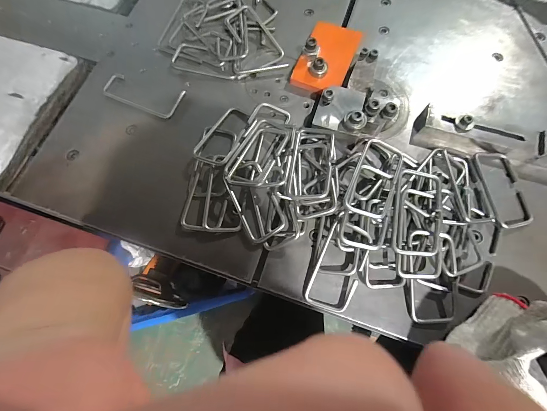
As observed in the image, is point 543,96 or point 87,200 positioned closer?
point 87,200

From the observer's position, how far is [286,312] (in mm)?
583

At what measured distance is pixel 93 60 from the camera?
1.416 feet

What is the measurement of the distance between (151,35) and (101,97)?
0.138 meters

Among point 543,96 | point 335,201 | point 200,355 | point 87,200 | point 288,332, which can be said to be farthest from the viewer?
point 200,355

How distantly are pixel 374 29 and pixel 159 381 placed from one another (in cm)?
127.8

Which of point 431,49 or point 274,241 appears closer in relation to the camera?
point 274,241

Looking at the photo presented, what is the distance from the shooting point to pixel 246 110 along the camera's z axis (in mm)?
402

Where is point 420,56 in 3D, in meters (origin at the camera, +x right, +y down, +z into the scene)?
(0.239, -0.241, 0.435)

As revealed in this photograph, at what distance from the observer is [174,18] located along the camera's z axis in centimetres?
44.3

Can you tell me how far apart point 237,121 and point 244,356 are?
48.1 cm

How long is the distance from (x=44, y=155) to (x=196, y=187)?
0.740 ft

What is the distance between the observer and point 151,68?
421mm

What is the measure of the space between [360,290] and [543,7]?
58.4 cm

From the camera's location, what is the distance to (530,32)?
441mm

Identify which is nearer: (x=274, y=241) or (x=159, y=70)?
(x=274, y=241)

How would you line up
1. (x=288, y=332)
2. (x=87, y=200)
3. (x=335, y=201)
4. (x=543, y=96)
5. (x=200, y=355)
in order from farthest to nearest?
(x=200, y=355) > (x=288, y=332) > (x=543, y=96) > (x=87, y=200) > (x=335, y=201)

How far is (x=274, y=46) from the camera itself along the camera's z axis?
425mm

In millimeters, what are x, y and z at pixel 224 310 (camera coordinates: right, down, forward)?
(-200, 430, 1096)

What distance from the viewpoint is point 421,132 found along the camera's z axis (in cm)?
38.2

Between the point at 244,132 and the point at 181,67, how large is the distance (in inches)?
6.46

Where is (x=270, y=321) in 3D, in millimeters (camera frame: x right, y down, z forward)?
(-7, 253, 583)

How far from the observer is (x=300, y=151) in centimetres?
36.7
